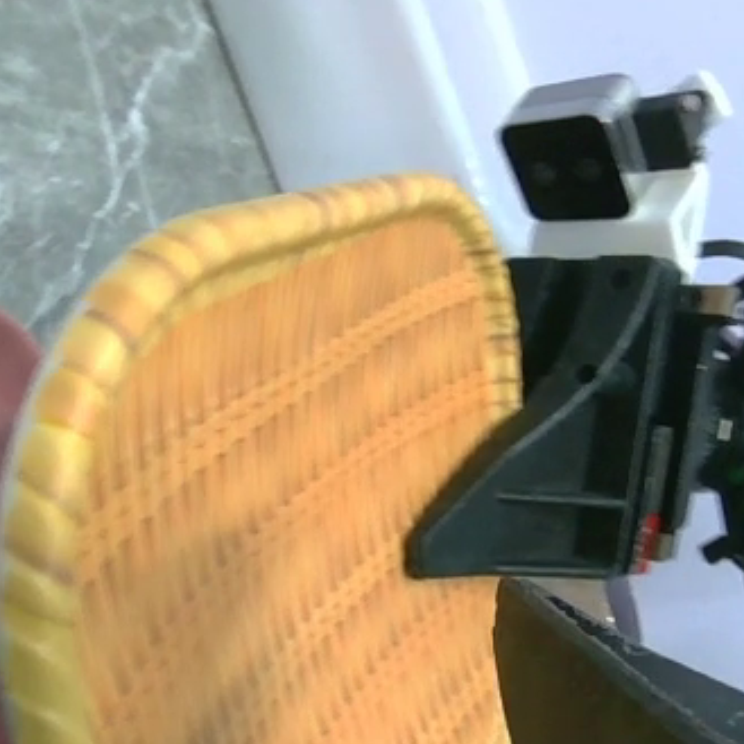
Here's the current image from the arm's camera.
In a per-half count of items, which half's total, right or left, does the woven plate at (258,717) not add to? Right
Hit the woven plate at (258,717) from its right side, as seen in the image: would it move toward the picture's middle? No
